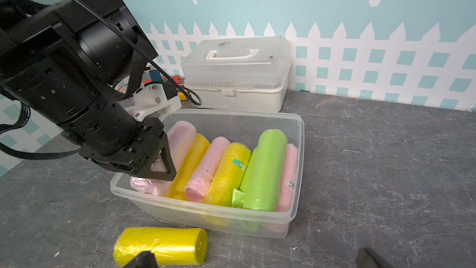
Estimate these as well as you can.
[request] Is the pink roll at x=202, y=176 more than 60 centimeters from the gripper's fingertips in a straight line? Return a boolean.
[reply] false
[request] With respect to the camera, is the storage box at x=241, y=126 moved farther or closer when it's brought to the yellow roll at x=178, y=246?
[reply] closer
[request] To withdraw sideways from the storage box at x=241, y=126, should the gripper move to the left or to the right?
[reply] right
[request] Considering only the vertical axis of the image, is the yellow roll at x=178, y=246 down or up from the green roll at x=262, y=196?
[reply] down
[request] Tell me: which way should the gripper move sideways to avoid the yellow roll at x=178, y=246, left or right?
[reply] right
